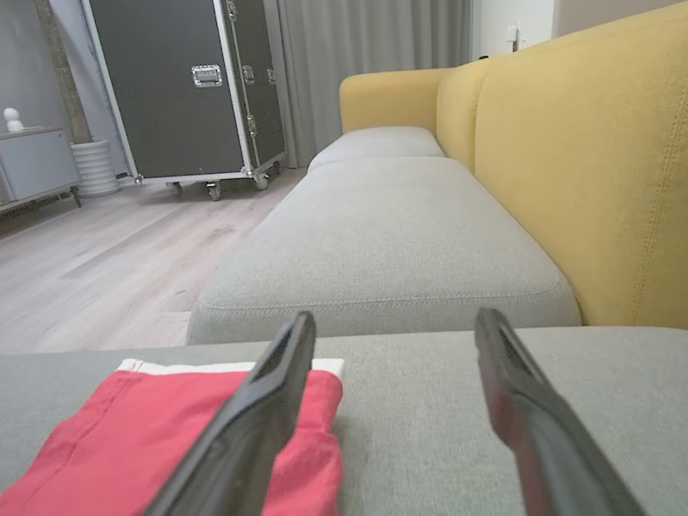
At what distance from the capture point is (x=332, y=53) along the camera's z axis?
10.908 ft

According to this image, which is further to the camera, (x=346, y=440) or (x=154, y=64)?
(x=154, y=64)

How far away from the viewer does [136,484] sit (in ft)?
0.684

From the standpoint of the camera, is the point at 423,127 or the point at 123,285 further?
the point at 423,127

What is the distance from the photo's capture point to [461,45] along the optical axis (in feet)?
10.546

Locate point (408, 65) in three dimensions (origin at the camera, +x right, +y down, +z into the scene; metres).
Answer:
(0.502, -1.473, 3.292)

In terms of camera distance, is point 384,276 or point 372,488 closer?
point 372,488

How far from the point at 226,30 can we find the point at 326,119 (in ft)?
3.996

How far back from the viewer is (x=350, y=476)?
240 millimetres

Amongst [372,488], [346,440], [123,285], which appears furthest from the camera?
[123,285]

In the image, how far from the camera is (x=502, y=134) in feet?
3.497

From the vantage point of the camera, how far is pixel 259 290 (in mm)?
603

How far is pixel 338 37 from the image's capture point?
3284 mm

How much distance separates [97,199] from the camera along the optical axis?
10.060 ft

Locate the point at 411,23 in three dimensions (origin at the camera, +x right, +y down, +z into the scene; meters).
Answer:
(0.511, -1.743, 3.198)

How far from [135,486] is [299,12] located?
361.4cm

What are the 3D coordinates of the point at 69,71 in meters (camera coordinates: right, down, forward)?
(-1.773, -1.207, 2.968)

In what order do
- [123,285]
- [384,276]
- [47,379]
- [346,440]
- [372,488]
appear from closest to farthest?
[372,488] → [346,440] → [47,379] → [384,276] → [123,285]

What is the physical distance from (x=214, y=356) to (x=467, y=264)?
36.6 cm

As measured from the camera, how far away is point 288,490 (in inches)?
8.03

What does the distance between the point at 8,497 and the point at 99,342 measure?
1.117m

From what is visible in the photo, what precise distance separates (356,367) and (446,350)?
8.4cm

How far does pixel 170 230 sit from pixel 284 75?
71.46 inches
